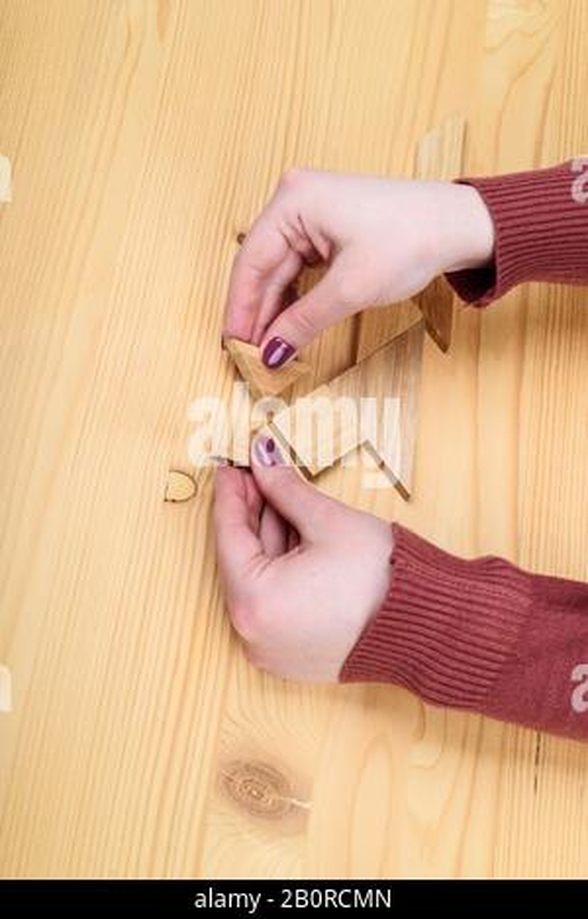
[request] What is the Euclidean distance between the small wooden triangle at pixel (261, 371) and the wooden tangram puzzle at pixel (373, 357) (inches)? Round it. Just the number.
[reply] 3
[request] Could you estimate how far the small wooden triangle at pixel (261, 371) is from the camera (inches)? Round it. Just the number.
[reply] 36
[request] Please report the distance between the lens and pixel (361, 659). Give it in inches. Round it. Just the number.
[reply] 33
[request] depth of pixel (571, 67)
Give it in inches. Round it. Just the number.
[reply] 40
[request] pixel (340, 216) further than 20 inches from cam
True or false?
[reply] True
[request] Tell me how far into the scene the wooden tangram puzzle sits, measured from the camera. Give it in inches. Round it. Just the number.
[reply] 37
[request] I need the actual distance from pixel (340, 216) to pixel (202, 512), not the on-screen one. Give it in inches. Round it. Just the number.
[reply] 7
